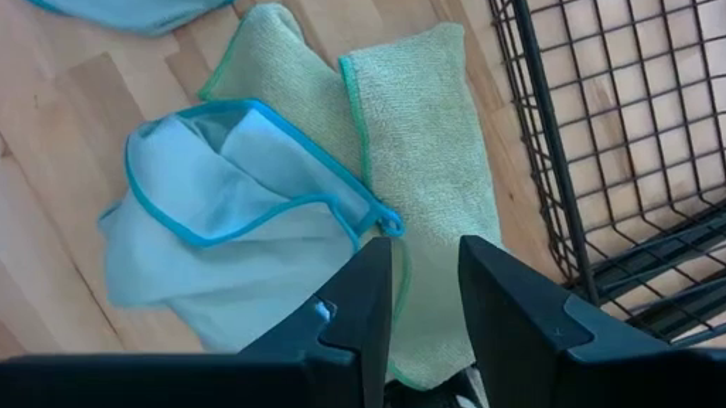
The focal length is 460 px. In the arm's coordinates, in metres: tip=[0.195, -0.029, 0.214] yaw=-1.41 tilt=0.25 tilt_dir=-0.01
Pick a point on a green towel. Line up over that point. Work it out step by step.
Green towel: at (389, 119)
Spot straight below the gripper: (399, 183)
Offset right in the picture ≈ -0.005 m
Offset up in the picture ≈ 0.036 m
Picture right, in the arm's axes = (cos(yaw), sin(yaw)) = (cos(-1.41), sin(-1.41)) = (0.160, -0.987)
Picture up, in the arm's axes = (-sin(yaw), cos(yaw)) = (0.987, 0.160)
Move = offset right * picture right + offset up * picture up = -0.005 * (0.160, -0.987) + 0.036 * (0.987, 0.160) = (0.035, 0.011) m
Target = tip + move = (0.195, -0.029) + (0.035, 0.011) = (0.230, -0.018) m
Distance to move = sqrt(0.035^2 + 0.011^2) = 0.037 m
Lined up before the move (within 0.02 m)? 0.037 >= 0.02, so no
